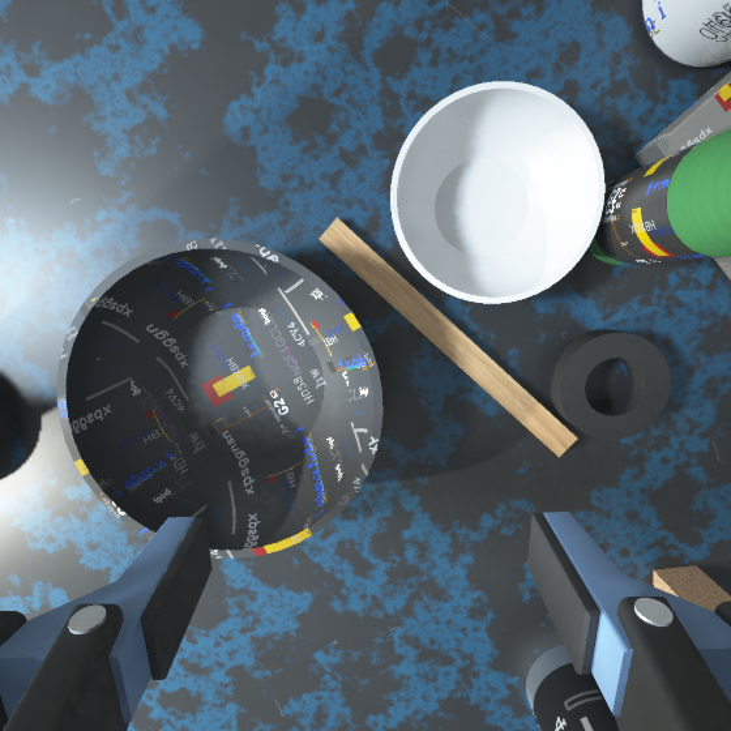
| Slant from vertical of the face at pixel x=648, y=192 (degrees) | 0 |
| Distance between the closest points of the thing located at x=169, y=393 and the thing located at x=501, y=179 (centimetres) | 4 |
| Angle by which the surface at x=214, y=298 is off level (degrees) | 42 |
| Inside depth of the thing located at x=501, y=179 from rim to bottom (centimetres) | 3 |
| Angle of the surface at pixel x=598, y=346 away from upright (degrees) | 89 |
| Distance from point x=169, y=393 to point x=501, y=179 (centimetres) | 22 |
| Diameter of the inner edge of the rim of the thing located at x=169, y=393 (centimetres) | 15 |
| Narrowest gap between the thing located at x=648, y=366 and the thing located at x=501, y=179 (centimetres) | 4 |
